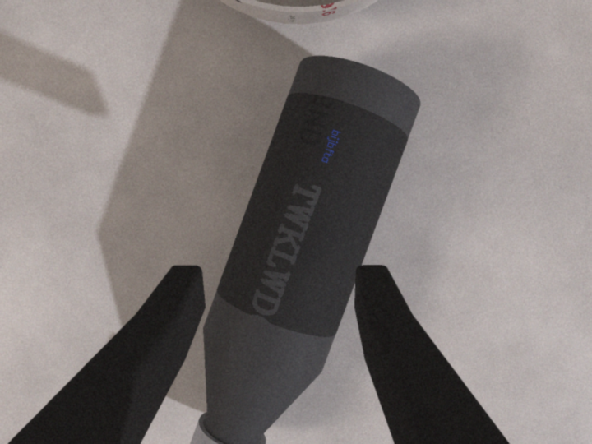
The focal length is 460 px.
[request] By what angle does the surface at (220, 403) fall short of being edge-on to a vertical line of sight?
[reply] 54 deg
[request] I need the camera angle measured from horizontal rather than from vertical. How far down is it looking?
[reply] 89 deg
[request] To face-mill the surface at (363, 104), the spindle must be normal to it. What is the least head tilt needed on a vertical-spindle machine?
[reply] 5 deg
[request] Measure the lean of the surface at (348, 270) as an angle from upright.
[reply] 41 deg
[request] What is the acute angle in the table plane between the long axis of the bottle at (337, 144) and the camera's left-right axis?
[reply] 70 deg
